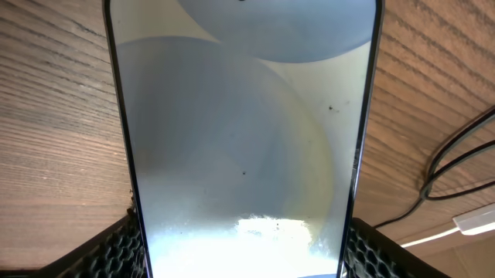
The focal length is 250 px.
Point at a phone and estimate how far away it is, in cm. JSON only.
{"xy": [240, 132], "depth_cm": 7.7}
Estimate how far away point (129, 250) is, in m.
0.08
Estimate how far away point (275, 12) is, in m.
0.07
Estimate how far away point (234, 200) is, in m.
0.08
